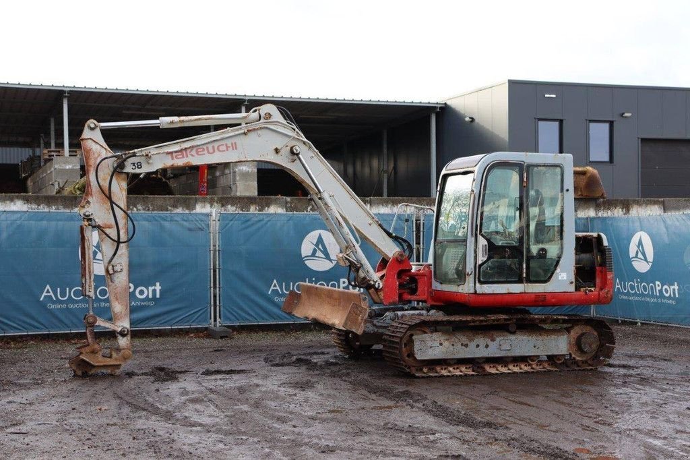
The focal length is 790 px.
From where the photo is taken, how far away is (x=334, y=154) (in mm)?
42219

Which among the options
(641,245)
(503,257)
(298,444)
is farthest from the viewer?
(641,245)

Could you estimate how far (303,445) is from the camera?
6.96 meters

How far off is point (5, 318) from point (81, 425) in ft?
20.9

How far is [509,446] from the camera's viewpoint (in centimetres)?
693

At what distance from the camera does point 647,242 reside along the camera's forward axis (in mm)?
15633

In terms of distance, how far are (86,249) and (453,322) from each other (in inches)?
186

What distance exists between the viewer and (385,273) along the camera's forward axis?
36.1 ft

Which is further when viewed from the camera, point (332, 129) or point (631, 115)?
point (332, 129)

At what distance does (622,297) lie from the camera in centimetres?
1627

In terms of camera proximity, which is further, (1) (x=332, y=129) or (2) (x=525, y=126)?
(1) (x=332, y=129)

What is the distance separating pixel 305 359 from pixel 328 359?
1.14 ft

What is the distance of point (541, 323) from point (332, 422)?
418 centimetres

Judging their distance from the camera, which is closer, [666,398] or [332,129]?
[666,398]

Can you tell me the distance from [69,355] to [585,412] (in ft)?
25.3

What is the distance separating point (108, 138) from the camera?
35156 millimetres

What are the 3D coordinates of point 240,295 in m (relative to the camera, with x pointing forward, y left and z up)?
(14.60, 1.94, -1.20)

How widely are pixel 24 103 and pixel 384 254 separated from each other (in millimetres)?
18756

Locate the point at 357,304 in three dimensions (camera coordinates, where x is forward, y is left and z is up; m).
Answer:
(10.10, -0.16, -0.95)

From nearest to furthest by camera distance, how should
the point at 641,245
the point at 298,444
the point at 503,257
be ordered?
1. the point at 298,444
2. the point at 503,257
3. the point at 641,245

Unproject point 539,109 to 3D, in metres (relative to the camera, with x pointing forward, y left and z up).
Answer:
(25.84, -6.36, 3.94)

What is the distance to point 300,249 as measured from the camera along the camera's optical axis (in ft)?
49.2

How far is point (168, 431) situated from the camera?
7.50m
